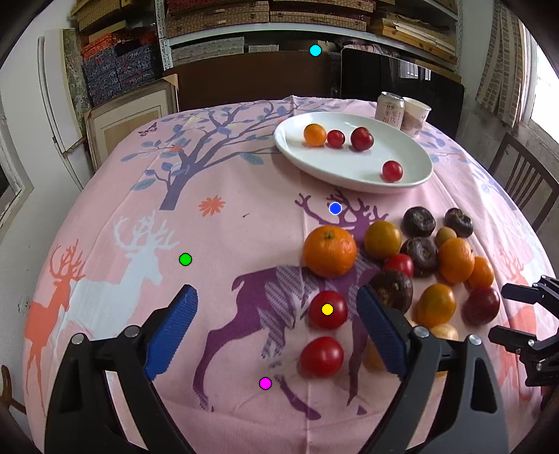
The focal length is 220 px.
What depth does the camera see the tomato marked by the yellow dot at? 14.0 centimetres
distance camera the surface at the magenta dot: 12.5 centimetres
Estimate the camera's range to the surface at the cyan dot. 84.7 centimetres
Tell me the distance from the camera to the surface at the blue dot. 23.7 centimetres
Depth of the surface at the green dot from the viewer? 19.7 centimetres
